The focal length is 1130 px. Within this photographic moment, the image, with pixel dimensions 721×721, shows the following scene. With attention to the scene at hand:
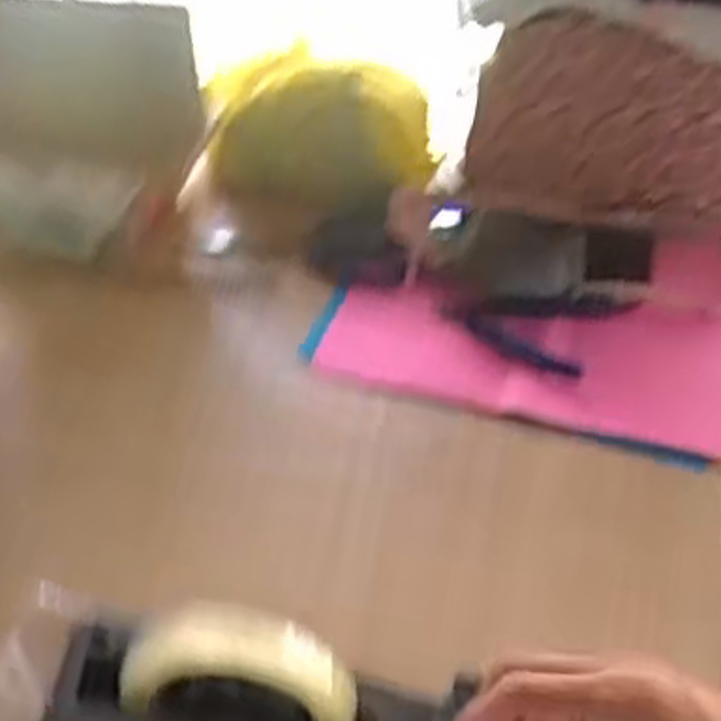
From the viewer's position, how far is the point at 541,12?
0.89 m

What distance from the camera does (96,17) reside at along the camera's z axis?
81.5cm

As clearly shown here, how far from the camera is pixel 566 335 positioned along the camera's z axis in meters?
0.82

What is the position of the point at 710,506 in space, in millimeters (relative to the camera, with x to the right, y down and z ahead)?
(215, 93, 716)

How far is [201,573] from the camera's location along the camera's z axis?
2.269 feet

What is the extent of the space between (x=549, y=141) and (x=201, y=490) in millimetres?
439

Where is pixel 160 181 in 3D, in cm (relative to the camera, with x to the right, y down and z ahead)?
(-15.6, -13.5, 88.5)

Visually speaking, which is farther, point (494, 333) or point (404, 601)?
point (494, 333)

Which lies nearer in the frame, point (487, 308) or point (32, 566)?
point (32, 566)

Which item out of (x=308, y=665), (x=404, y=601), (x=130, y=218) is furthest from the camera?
(x=130, y=218)

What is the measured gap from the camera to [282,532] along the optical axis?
27.21 inches

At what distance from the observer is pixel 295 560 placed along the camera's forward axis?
690mm

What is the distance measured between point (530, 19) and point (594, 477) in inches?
15.01

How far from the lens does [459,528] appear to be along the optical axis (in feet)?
2.26

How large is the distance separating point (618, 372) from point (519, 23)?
0.920 ft

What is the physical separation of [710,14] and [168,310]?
1.428ft

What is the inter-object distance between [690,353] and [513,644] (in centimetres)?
26.5

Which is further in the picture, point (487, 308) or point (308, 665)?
point (487, 308)

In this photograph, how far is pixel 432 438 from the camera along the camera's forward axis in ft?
2.45

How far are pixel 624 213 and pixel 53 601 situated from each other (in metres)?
0.54

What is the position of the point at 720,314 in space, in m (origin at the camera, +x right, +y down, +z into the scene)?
(0.251, -0.028, 0.835)

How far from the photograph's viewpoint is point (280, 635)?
1.528ft

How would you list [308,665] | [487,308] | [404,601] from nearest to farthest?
1. [308,665]
2. [404,601]
3. [487,308]
